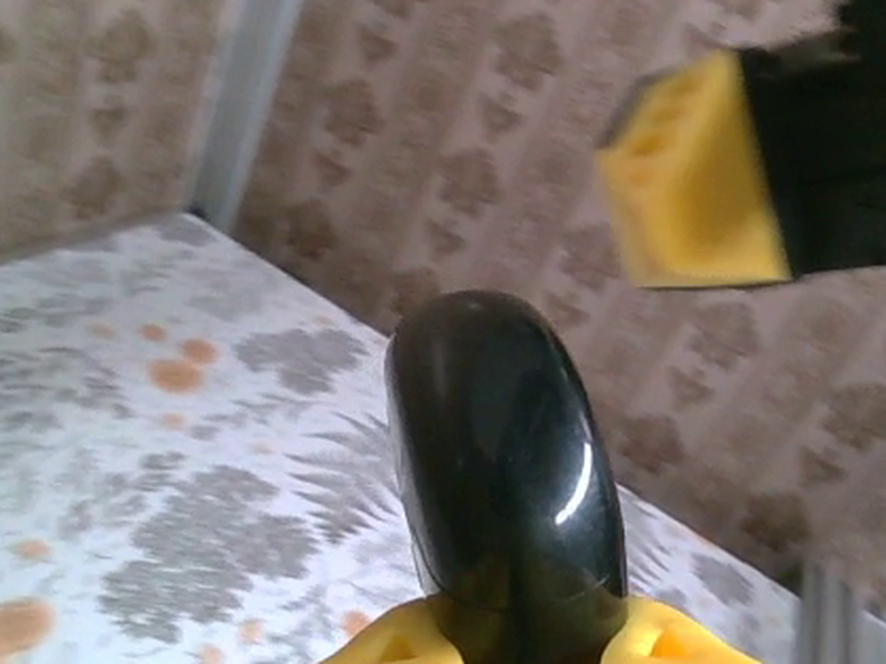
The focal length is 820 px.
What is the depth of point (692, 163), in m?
0.175
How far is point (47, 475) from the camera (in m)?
0.506
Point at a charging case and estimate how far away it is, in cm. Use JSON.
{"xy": [505, 500], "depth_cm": 7.4}
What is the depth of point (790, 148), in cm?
21.4
